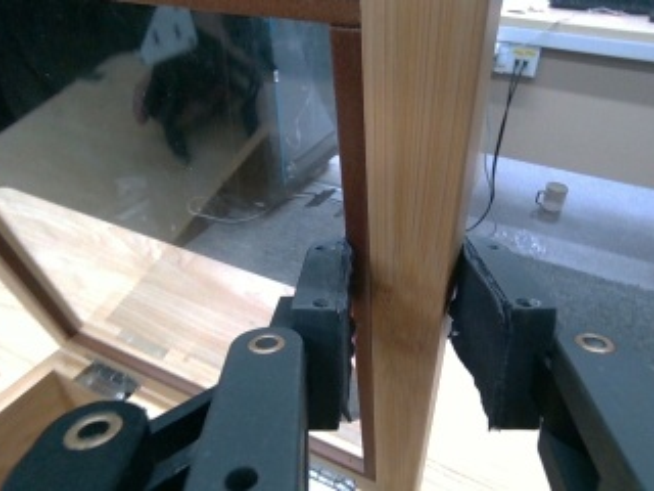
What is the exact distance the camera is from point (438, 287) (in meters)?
0.091

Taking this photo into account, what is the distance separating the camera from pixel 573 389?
2.42 inches

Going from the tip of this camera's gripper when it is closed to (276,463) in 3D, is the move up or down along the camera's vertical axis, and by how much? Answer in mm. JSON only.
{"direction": "down", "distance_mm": 18}

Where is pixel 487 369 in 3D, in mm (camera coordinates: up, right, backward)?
(-23, 30, -81)

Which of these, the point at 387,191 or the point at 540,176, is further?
the point at 540,176

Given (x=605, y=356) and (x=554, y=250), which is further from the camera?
(x=554, y=250)

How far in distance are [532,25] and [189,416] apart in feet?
4.898

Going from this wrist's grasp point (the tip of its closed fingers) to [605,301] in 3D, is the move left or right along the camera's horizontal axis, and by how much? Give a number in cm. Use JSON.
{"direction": "right", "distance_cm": 87.8}

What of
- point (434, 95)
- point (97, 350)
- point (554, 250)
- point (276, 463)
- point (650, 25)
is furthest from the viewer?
point (554, 250)

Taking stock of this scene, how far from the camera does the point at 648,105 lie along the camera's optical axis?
1.189 metres

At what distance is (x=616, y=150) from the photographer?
129.3cm

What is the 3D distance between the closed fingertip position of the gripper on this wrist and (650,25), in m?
1.534

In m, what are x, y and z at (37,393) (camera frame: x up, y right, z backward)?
(-0.084, -0.162, -0.266)

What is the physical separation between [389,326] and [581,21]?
1.482 meters

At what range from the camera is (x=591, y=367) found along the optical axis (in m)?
0.062

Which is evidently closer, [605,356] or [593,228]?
[605,356]

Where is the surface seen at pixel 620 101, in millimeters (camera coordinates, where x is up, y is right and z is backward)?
(425, 862, -1222)

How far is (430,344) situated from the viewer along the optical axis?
0.105 m

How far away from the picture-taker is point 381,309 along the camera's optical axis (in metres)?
0.103

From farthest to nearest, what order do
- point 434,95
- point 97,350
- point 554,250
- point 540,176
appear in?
point 540,176 > point 554,250 > point 97,350 > point 434,95

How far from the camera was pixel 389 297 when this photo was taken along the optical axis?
0.321 ft

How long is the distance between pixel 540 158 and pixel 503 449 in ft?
4.444

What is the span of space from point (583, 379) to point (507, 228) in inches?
69.42

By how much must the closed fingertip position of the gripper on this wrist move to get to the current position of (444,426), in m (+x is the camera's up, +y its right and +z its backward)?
(-0.123, 0.064, -0.198)

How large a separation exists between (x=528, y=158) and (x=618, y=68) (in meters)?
0.368

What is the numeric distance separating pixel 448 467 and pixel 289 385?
0.271m

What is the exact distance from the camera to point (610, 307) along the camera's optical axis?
1.322 m
